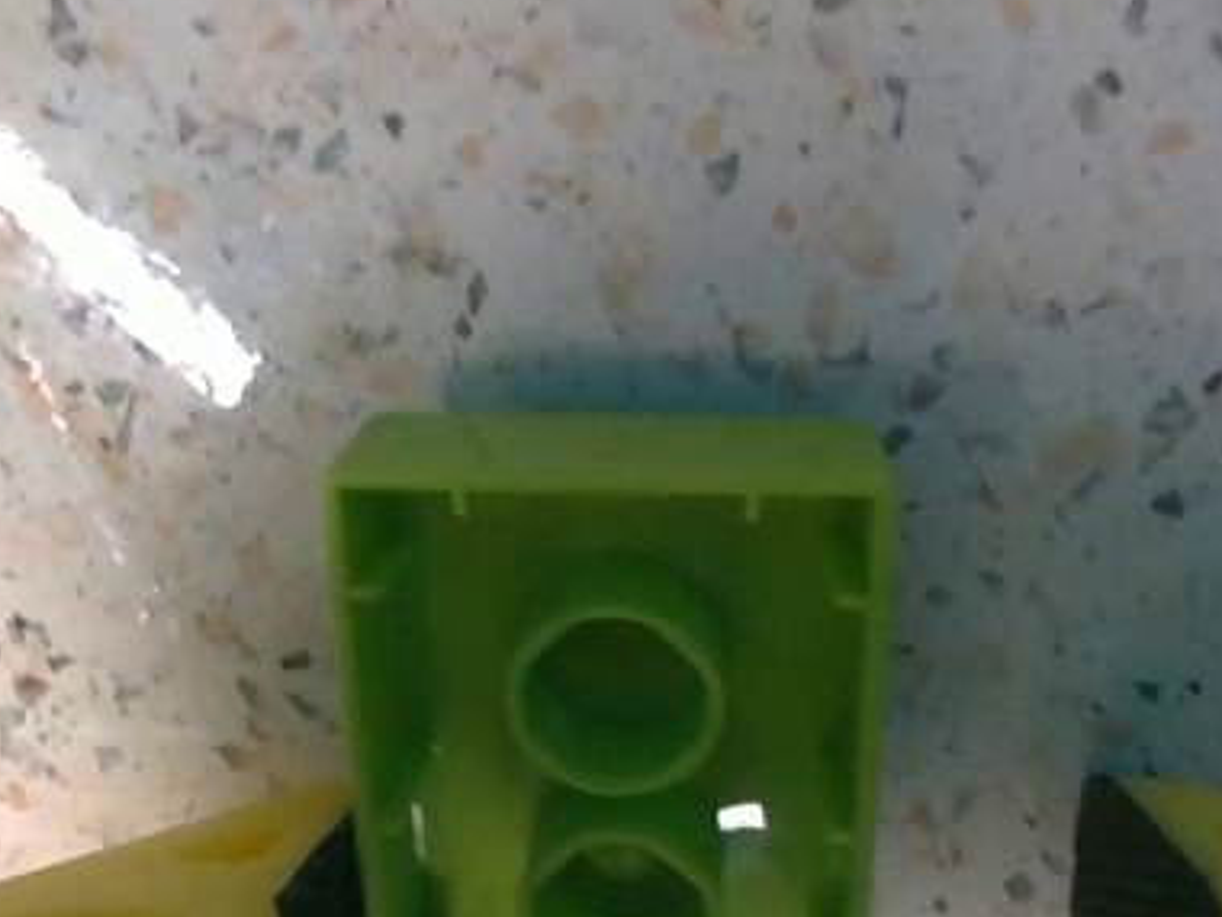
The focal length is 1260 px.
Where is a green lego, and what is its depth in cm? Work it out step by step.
Location: (615, 619)
Endpoints: (358, 773), (876, 773)
Apparent size = 876 − 358 = 518 px
Real size ≈ 3.2 cm
Distance from the camera = focal length × real size ÷ apparent size = 1260 × 3.2 ÷ 518 = 7.8 cm
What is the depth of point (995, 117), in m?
0.076
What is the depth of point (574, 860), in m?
0.083
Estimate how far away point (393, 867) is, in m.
0.081
